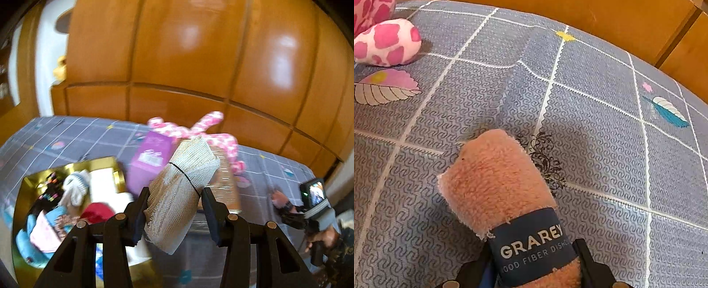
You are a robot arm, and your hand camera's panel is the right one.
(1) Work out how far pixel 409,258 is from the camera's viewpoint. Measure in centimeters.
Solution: 9.6 centimeters.
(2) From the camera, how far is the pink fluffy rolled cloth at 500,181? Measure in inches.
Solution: 3.9 inches.
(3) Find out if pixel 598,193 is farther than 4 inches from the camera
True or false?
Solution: True.
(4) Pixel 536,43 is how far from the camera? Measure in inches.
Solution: 9.6 inches.
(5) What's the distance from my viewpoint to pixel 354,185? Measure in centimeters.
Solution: 10.8 centimeters.
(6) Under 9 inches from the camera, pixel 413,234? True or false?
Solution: True.
